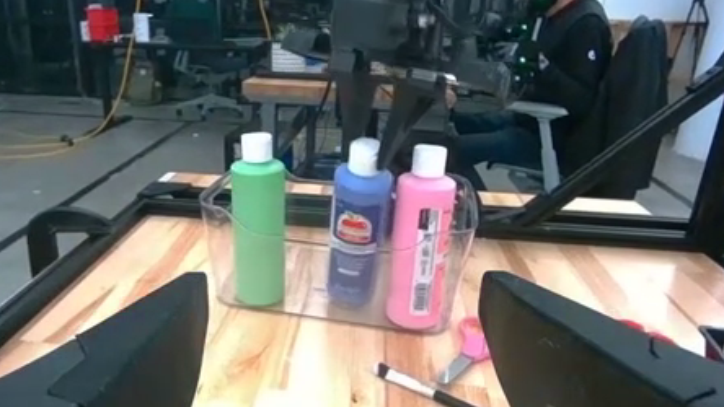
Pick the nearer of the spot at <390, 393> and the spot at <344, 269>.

spot at <390, 393>

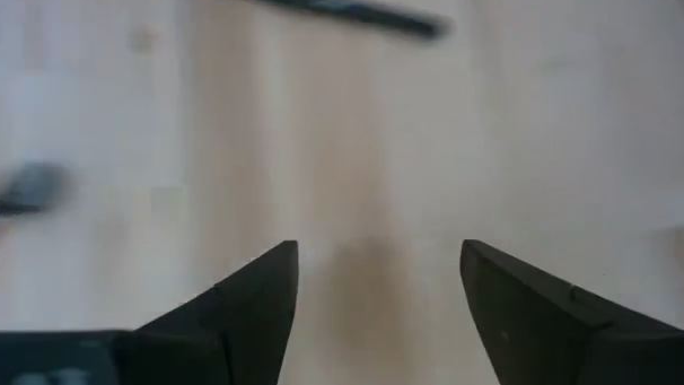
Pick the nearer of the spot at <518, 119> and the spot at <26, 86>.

spot at <518, 119>

